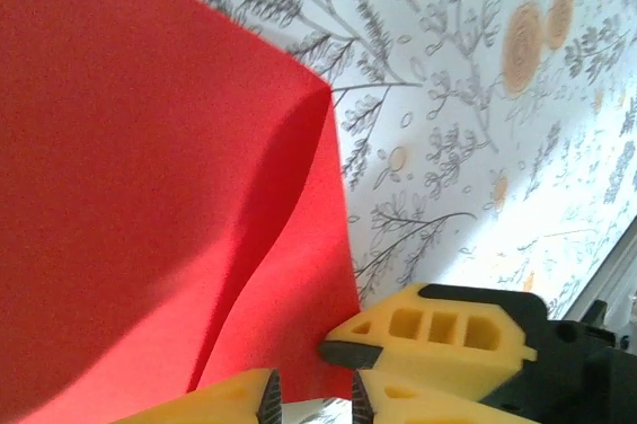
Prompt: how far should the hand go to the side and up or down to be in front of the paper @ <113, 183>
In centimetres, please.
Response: left by 4.2; up by 4.1

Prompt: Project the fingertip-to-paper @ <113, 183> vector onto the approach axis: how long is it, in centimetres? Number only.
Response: 1.5

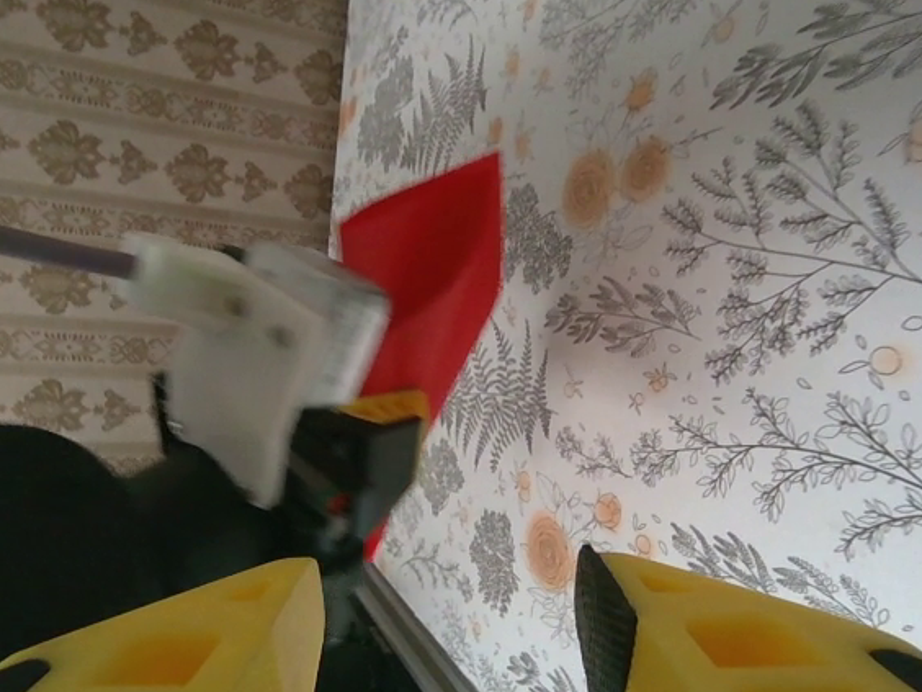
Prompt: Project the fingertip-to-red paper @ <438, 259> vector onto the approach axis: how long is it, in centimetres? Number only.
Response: 16.9

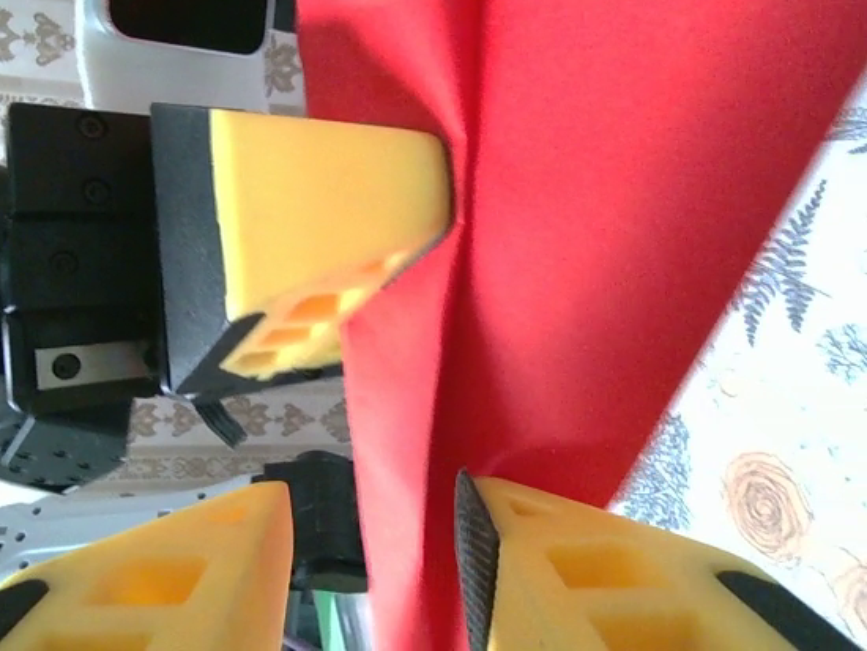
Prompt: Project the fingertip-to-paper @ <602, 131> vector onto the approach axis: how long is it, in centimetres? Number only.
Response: 1.2

